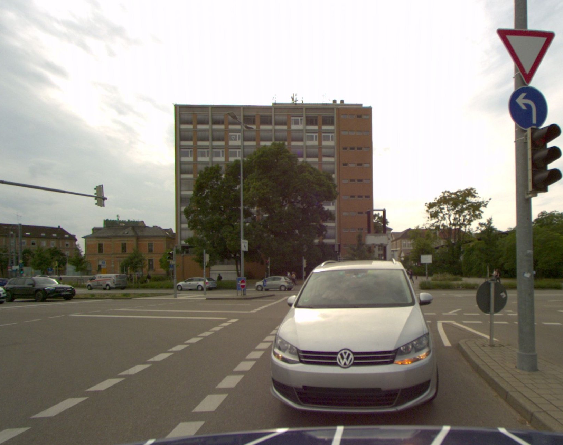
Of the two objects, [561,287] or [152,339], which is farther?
[561,287]

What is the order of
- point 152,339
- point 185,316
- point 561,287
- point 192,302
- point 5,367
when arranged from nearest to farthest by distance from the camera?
1. point 5,367
2. point 152,339
3. point 185,316
4. point 192,302
5. point 561,287

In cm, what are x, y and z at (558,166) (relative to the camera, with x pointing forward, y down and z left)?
(340, -72, -336)

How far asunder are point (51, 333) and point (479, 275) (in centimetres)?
4858

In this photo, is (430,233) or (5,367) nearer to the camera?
(5,367)

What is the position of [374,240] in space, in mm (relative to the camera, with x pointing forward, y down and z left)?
(46434, 2649, -14398)

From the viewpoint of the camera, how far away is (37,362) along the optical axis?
6.93 m

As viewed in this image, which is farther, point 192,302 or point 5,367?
point 192,302

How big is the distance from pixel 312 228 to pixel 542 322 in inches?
1456

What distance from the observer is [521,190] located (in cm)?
368

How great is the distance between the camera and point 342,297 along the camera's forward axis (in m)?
4.89

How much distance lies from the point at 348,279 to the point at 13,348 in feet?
28.5

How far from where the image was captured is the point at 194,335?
872cm

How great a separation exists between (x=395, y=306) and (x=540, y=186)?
249 cm

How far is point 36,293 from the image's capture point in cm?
2321

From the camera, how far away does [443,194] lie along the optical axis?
183ft

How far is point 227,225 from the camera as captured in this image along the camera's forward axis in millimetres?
44627

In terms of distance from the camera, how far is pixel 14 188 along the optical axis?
15581mm

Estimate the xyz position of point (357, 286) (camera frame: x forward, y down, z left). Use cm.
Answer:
(419, 89, -107)

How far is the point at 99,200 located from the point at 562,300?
2535cm

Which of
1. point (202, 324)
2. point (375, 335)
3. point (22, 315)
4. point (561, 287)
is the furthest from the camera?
point (561, 287)

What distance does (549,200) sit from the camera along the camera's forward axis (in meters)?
3.44

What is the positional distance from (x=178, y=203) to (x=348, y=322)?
74767mm
